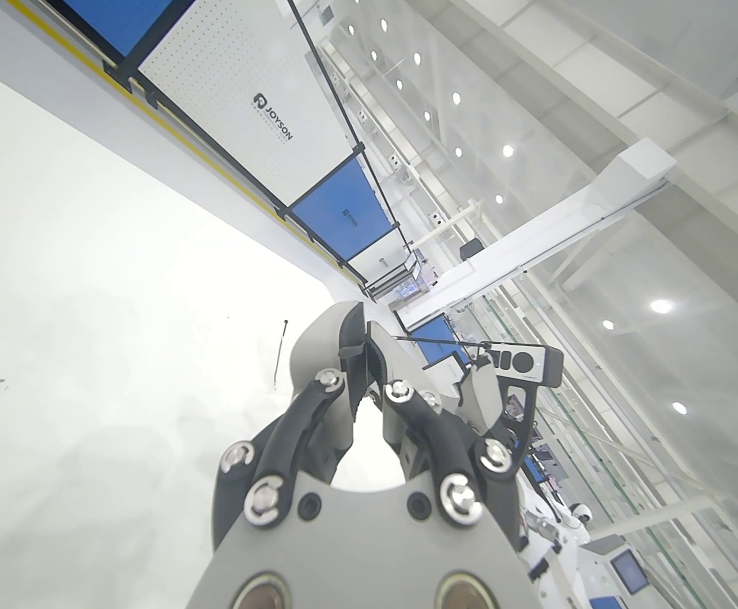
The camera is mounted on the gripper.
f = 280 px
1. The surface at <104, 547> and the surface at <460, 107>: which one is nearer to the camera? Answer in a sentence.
Checking the surface at <104, 547> against the surface at <460, 107>, the one with less depth is the surface at <104, 547>.
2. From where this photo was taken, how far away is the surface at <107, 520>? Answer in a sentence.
Relative to the camera, the surface at <107, 520> sits at a depth of 0.5 feet.
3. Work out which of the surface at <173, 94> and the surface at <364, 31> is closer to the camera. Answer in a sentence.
Of the surface at <173, 94> and the surface at <364, 31>, nearest the camera position is the surface at <173, 94>.
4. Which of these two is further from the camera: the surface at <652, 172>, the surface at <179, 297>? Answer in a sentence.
Of the surface at <652, 172> and the surface at <179, 297>, the camera is farther from the surface at <652, 172>.
